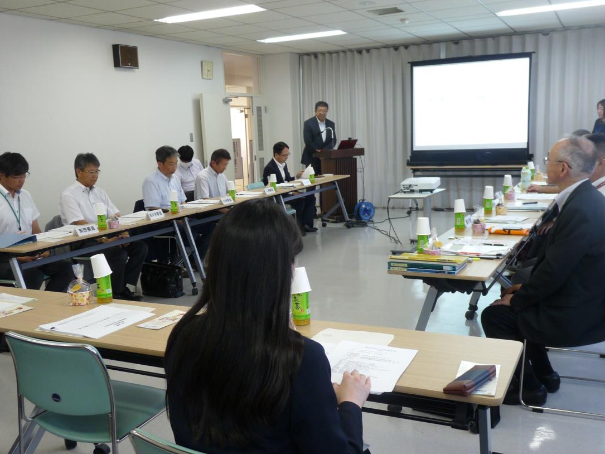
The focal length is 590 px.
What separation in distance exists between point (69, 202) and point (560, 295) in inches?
148

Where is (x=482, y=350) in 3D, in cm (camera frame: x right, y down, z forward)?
(56, 39, 185)

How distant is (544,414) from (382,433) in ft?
2.65

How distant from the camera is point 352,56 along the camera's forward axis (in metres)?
10.3

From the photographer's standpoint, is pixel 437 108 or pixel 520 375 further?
pixel 437 108

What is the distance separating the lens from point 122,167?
302 inches

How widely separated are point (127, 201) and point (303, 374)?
23.1 feet

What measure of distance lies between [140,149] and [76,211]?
3.29m

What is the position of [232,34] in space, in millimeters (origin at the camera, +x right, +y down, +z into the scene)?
(-962, -2641, 8237)

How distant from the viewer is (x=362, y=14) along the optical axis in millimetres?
7081

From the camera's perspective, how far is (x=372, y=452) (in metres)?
2.52

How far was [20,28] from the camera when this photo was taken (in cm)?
639

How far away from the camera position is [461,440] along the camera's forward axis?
2577 mm

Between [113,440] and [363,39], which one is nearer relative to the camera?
[113,440]

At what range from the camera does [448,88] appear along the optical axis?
9.28 m

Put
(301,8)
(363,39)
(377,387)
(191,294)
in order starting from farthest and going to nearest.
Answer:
(363,39)
(301,8)
(191,294)
(377,387)

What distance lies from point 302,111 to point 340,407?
967 centimetres

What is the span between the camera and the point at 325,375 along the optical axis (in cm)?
119

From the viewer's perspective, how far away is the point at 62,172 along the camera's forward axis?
6893 mm

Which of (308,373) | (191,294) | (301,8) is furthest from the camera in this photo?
(301,8)

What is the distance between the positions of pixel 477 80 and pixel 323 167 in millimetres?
2721

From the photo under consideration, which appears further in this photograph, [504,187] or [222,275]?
[504,187]

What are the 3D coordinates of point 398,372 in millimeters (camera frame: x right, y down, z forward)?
(275, 419, 1679)
